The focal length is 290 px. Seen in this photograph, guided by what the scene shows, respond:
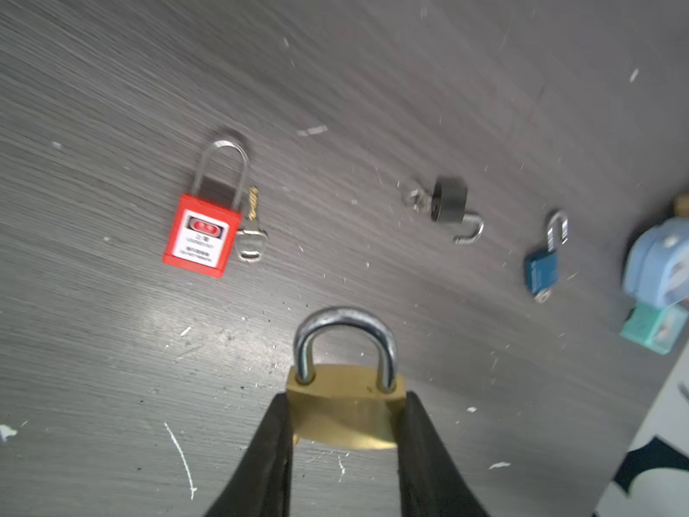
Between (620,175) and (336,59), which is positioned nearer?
(336,59)

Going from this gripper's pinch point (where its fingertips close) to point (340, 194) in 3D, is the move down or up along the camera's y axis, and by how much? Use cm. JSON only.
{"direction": "up", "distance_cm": 9.8}

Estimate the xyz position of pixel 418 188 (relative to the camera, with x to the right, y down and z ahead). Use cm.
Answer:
(6.7, -6.0, 25.9)

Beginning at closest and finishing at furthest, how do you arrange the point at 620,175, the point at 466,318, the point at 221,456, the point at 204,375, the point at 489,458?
1. the point at 204,375
2. the point at 221,456
3. the point at 466,318
4. the point at 620,175
5. the point at 489,458

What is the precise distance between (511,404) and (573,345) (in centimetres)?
11.2

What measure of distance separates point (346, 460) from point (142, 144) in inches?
12.68

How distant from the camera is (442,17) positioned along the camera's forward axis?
22.9cm

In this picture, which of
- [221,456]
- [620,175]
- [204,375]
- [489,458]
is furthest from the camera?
[489,458]

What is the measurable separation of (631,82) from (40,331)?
579 millimetres

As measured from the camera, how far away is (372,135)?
0.769ft

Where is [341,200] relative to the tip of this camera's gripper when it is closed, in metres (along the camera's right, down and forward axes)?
(-0.001, -0.093, 0.143)

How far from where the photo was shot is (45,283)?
0.190 meters

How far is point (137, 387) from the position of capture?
8.84 inches

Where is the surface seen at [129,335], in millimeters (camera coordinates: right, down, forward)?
(-158, 52, 214)

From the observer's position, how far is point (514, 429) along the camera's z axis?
385 mm

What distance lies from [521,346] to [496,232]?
0.478 ft

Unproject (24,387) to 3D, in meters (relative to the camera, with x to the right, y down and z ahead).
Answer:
(-0.220, 0.083, 0.201)

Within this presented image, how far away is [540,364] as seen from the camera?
372 mm

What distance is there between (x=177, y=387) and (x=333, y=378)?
20.3cm

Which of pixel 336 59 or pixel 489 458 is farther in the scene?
pixel 489 458

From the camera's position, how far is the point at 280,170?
0.717 ft

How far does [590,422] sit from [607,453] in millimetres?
95

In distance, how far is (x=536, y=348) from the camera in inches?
14.23

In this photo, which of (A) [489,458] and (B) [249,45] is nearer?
(B) [249,45]

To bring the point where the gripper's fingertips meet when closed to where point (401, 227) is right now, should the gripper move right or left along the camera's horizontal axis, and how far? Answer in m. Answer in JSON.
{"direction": "right", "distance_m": 0.053}

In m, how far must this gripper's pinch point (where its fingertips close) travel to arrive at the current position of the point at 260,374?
0.180

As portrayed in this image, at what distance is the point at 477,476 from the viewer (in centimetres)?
38.4
